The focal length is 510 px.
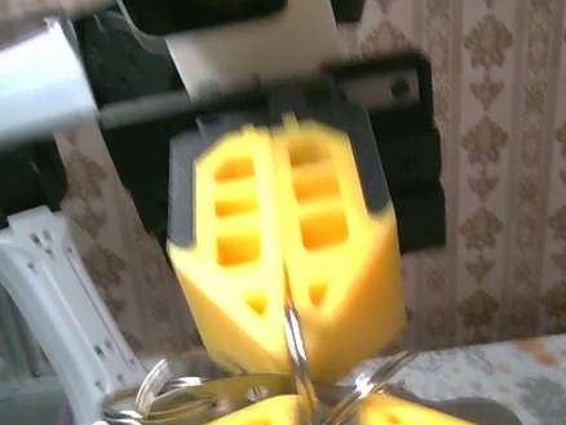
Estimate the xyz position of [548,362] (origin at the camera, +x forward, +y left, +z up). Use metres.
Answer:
(0.665, -0.369, -0.208)

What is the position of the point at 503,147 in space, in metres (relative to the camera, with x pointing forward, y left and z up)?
(0.709, -0.319, 0.094)

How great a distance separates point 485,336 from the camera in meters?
0.805

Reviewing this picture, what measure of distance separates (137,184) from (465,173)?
0.640m

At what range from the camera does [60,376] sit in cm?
42.5

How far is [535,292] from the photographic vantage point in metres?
0.783

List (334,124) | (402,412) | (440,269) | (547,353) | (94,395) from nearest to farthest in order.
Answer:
(402,412), (334,124), (94,395), (547,353), (440,269)

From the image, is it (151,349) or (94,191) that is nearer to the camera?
(94,191)

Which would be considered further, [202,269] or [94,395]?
[94,395]

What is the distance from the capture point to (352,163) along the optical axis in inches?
4.75

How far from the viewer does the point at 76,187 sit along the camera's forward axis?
71.0cm

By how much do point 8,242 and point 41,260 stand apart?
0.091ft

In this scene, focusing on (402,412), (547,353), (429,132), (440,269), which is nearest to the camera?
(402,412)

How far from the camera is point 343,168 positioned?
0.120 meters

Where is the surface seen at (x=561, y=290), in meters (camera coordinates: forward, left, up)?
(0.783, -0.454, -0.126)

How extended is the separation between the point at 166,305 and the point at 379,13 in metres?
0.510

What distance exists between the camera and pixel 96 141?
2.265 feet

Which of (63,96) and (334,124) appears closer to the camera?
(334,124)

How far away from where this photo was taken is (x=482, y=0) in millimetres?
647

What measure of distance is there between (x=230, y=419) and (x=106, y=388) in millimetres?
380

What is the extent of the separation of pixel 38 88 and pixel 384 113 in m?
0.249

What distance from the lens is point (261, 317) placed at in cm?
9.9

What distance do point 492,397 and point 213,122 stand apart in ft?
1.989
